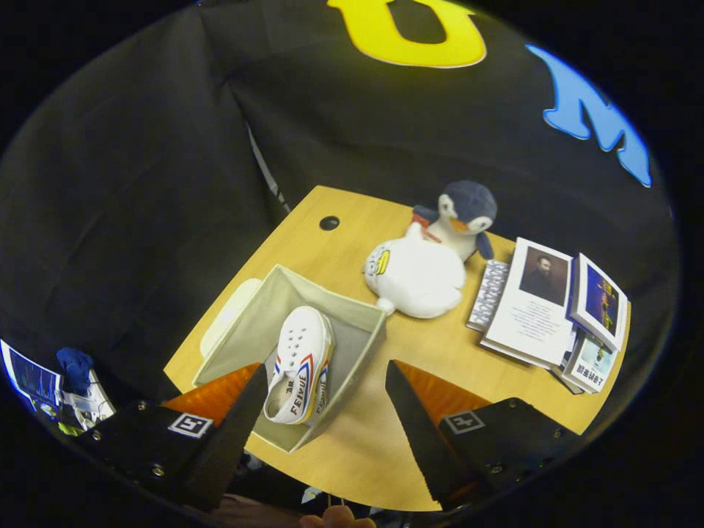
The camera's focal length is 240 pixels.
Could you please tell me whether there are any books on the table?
Yes, there are books on the table.
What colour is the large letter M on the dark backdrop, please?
The letter M is blue.
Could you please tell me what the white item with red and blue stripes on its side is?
A shoe
How much is the distance from the wooden table near (437, 353) to point (448, 347) (inches)?
1.0 in
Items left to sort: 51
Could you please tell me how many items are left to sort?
51 items
